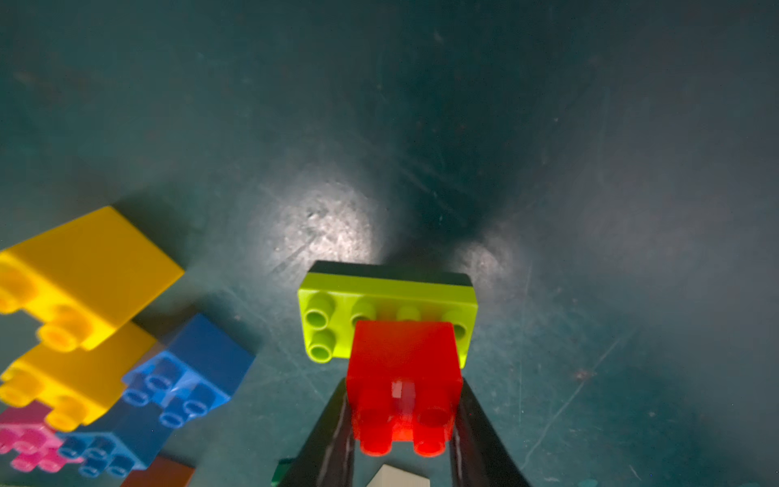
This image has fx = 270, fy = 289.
Operator: In a Cartesian frame with y pointing up over the image, would subtracting the y of the red lego brick seen at (404, 378) from the y of the yellow brick seen at (87, 272) give a negative or positive number? Answer in JSON.
Robot: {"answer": "positive"}
Operator: If a gripper meant to grasp the leftmost of the red lego brick seen at (404, 378) or the yellow brick seen at (87, 272) in the image slipped onto the other one, which did it end up grasping? Answer in JSON.
Robot: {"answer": "the red lego brick"}
Operator: When the yellow brick seen at (87, 272) is pulled away from the red lego brick seen at (404, 378), which side of the yellow brick seen at (87, 272) goes last, left or right? Answer in JSON.
Robot: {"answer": "right"}
